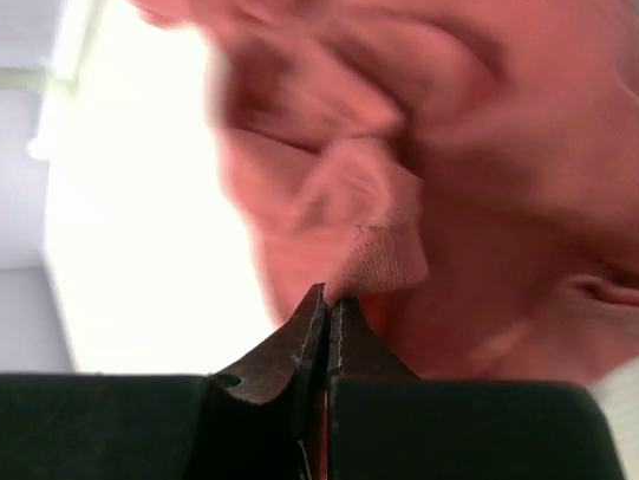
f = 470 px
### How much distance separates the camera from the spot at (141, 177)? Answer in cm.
around 45.8 cm

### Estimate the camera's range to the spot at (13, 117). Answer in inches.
around 26.6 in

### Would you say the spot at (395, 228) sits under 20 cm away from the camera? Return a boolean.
true

